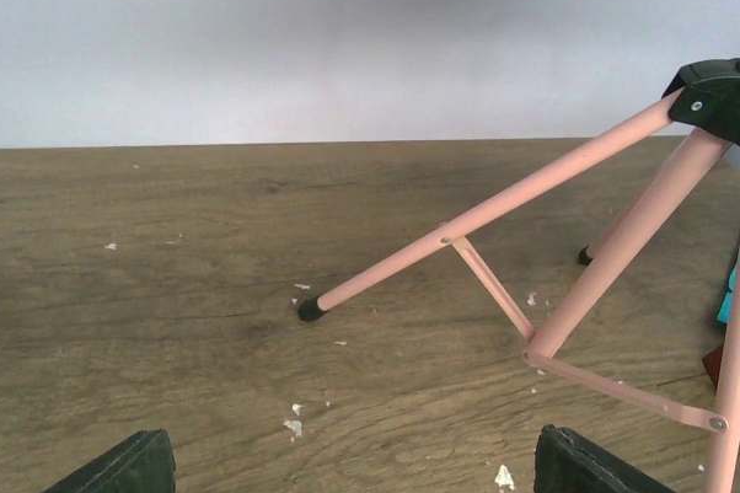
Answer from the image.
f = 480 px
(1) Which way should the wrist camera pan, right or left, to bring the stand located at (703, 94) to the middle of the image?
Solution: right
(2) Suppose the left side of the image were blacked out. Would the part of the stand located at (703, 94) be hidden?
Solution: no
